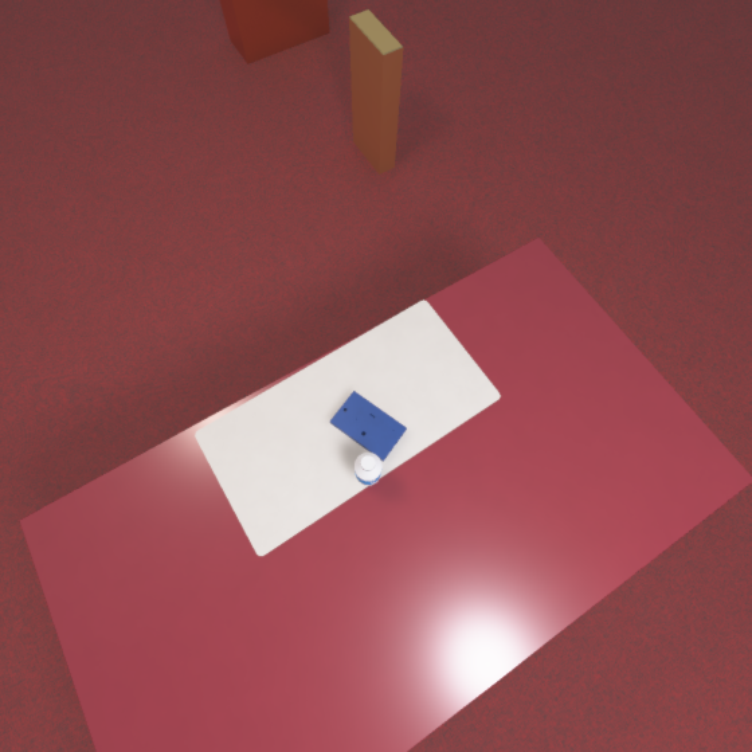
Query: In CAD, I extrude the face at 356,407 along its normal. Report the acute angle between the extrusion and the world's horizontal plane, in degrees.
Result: 90°.
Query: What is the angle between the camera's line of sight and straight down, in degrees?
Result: 21°.
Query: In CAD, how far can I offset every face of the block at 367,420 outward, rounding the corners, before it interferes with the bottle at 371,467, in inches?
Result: 0.4 inches.
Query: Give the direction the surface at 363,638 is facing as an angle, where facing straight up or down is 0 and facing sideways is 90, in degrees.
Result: 0°.
